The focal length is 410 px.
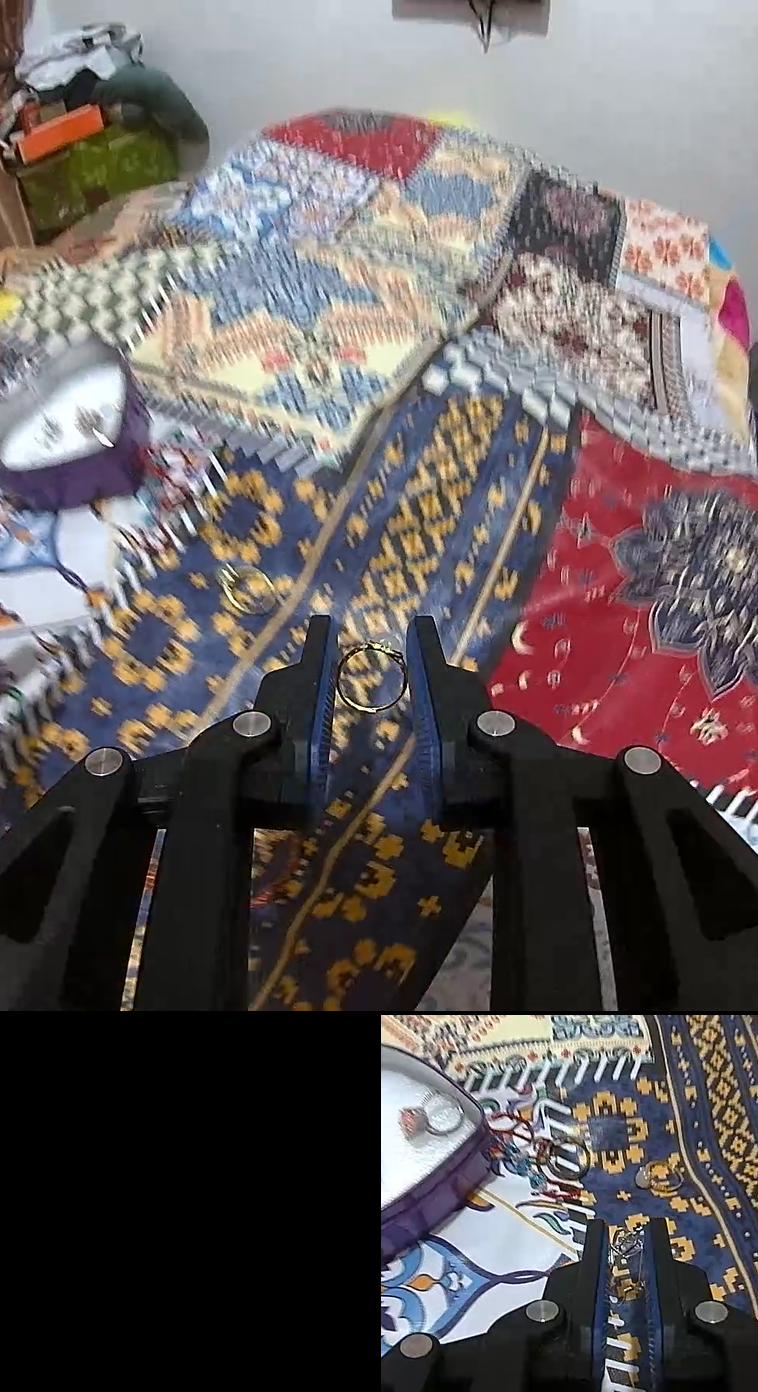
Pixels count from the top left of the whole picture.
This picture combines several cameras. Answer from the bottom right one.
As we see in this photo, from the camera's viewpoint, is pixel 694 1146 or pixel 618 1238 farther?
pixel 694 1146

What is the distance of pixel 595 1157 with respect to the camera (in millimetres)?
205

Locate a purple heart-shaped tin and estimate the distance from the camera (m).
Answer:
(414,1197), 0.149 m

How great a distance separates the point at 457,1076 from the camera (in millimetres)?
205

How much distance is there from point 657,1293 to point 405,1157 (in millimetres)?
119

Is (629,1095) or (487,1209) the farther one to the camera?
(629,1095)

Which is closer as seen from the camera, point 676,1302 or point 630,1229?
point 676,1302

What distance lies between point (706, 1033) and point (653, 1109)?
69 mm

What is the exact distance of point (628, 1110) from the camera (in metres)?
0.209

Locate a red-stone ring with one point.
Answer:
(428,1119)

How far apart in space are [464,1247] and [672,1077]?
0.144m

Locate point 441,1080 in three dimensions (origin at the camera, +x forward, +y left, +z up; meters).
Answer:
(0.173, 0.059, 0.053)

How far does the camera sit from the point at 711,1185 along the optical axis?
203 mm

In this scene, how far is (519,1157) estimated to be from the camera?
19.8cm

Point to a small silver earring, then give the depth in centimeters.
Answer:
[628, 1248], 17.6 centimeters

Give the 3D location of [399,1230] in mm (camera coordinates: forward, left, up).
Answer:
(157, 69, -13)

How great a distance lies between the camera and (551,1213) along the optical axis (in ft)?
0.599

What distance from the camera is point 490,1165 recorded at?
0.638 ft

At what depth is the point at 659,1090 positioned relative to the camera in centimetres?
21.5

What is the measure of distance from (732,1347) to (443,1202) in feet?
0.431
